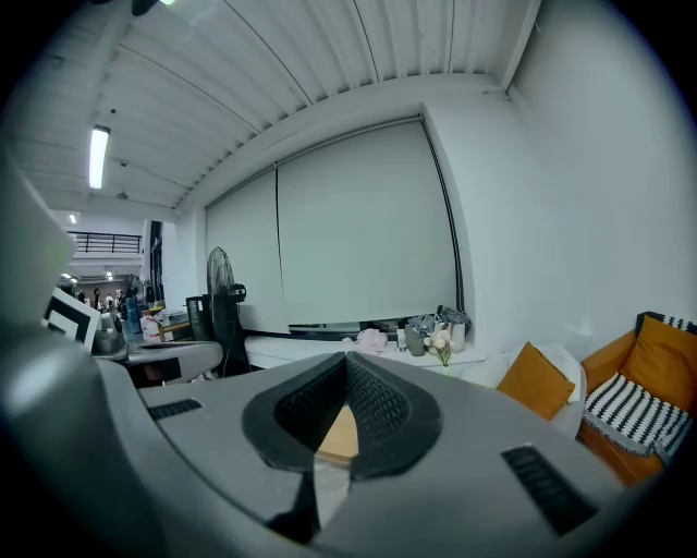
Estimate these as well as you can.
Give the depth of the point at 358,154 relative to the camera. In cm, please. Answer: Approximately 127.8 cm
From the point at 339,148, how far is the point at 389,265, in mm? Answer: Approximately 1200 mm
